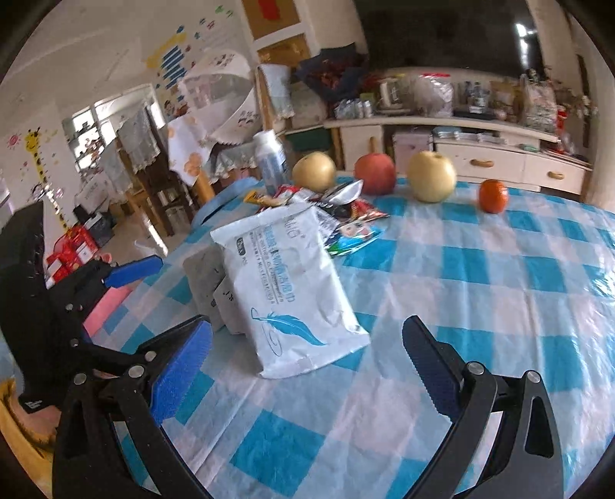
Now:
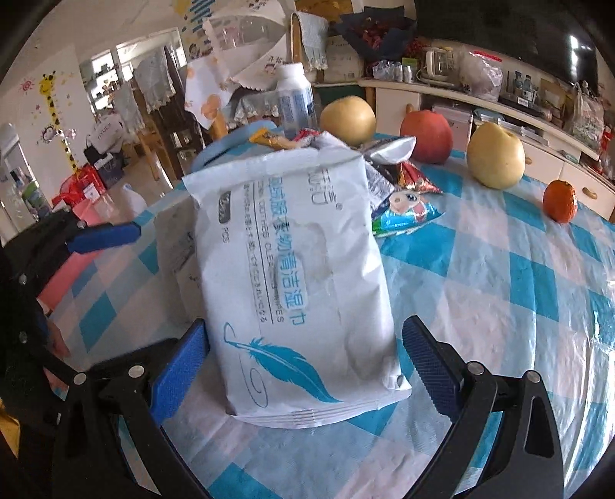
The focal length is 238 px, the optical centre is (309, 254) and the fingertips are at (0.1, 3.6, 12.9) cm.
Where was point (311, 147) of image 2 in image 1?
[285, 205]
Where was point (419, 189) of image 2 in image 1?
[369, 217]
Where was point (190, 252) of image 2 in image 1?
[217, 281]
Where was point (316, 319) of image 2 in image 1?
[300, 296]
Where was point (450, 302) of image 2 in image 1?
[394, 286]
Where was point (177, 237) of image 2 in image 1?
[206, 273]
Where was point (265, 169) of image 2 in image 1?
[260, 222]
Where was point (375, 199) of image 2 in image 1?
[327, 230]
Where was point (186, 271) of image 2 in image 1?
[219, 291]
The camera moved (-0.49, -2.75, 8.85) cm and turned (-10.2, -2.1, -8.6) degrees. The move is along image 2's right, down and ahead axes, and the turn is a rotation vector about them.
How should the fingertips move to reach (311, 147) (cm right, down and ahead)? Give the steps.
In image 1: (285, 205)
Lens distortion: too large to triangulate
Estimated depth ≈ 11.3 cm
Right of the camera ≈ 0.1 cm
Down from the camera ≈ -5.5 cm
Offset = (right, down, depth) - fingertips = (0.1, -5.5, 11.3) - (0.1, 3.6, 12.9) = (0.0, -9.1, -1.6) cm
Would closing now pinch that exact spot? no
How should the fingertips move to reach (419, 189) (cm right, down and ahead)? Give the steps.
In image 1: (369, 217)
Lens distortion: too large to triangulate
Estimated depth ≈ 21.0 cm
Right of the camera ≈ 10.8 cm
Down from the camera ≈ -6.4 cm
Offset = (right, down, depth) - fingertips = (10.8, -6.4, 21.0) - (0.1, 3.6, 12.9) = (10.7, -10.0, 8.1) cm
Would closing now pinch that exact spot? no
